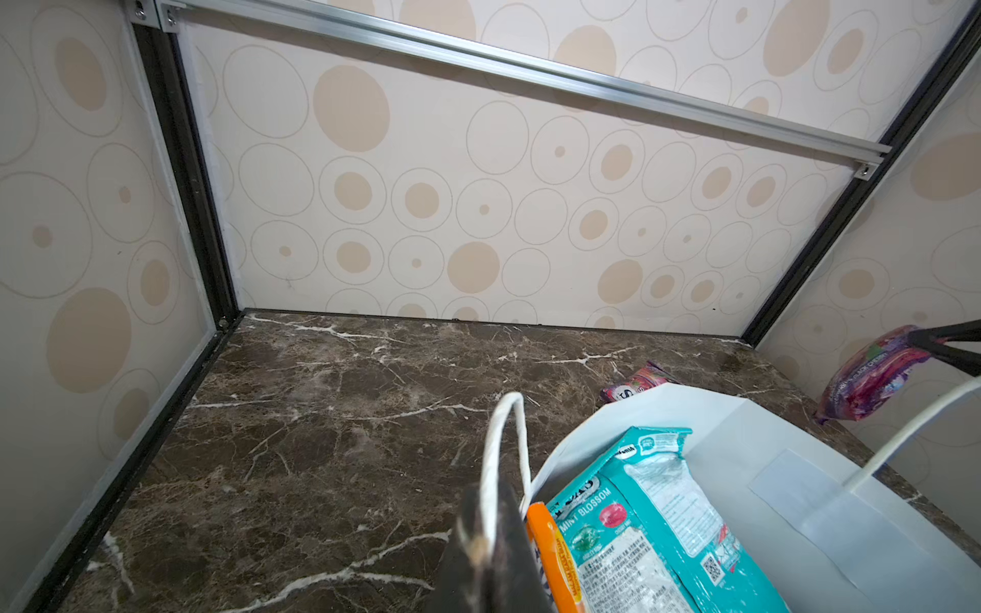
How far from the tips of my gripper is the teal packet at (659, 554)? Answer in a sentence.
Measured at the fingertips, my distance to the teal packet at (659, 554) is 17 cm.
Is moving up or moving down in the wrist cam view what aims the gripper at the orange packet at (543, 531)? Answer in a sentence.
As shown by the wrist cam, the gripper reaches the orange packet at (543, 531) in aim by moving down.
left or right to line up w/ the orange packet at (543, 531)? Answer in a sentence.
Measured against the claw, the orange packet at (543, 531) lies right.
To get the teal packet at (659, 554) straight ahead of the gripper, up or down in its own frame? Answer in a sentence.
To aim directly at the teal packet at (659, 554), the end effector must shift, in its own frame, down.
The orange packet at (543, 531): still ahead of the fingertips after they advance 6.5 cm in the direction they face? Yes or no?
No.
